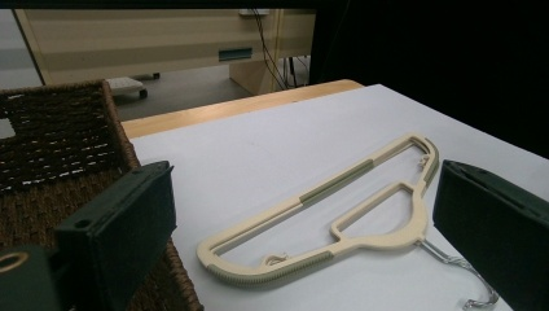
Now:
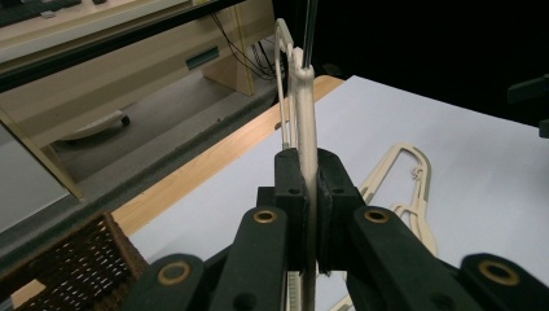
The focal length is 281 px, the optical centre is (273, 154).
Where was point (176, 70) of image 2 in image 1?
[207, 57]
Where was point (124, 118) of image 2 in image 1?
[143, 91]
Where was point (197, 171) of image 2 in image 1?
[203, 115]
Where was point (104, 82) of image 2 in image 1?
[137, 44]
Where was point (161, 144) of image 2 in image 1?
hidden
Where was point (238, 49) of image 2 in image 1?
[271, 58]
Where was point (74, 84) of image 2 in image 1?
[109, 37]
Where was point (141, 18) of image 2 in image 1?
out of view
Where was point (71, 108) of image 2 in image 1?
[98, 58]
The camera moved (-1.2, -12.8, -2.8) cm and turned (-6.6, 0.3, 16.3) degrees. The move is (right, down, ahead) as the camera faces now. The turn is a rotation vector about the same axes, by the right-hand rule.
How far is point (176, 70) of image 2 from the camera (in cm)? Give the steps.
In image 1: (207, 57)
Lens distortion: small
With the camera's turn undone = (207, 57) rotated by (6.6, -0.3, -16.3) degrees = (172, 44)
Parallax in y = 44 − 70 = -26 px
Pixels from centre = 44 − 154 = -110 px
Depth = (focal length × move down − pixels from centre × move ahead) ÷ parallax = (281 × (-12.8) − (-110) × (-2.8)) ÷ (-26) = (-3596.8 − 308) ÷ (-26) = -3904.8 ÷ (-26) = 150.2 cm
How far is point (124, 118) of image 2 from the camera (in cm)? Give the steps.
In image 1: (143, 91)
Lens distortion: small
With the camera's turn undone = (143, 91) rotated by (6.6, -0.3, -16.3) degrees = (120, 97)
Parallax in y = 97 − 118 = -21 px
Pixels from centre = 97 − 154 = -57 px
Depth = (focal length × move down − pixels from centre × move ahead) ÷ parallax = (281 × (-12.8) − (-57) × (-2.8)) ÷ (-21) = (-3596.8 − 159.6) ÷ (-21) = -3756.4 ÷ (-21) = 178.9 cm
